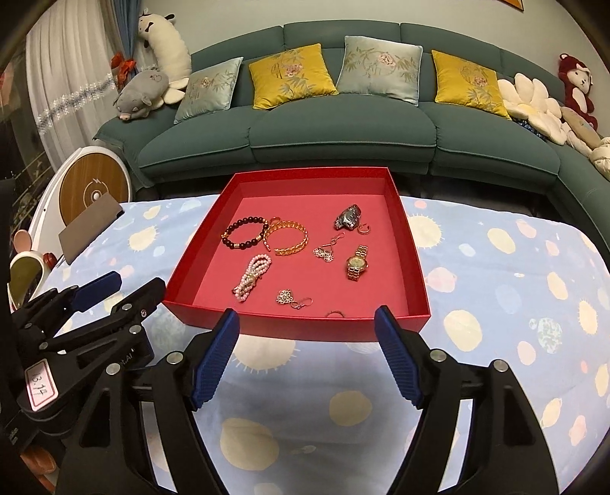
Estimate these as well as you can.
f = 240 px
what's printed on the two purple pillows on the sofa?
there aren't any purple pillows on the sofa, but the yellow ones have a floral design.
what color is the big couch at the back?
the couch is dark green.
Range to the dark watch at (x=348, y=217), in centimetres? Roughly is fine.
30 cm
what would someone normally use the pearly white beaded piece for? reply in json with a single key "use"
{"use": "worn as jewelry"}
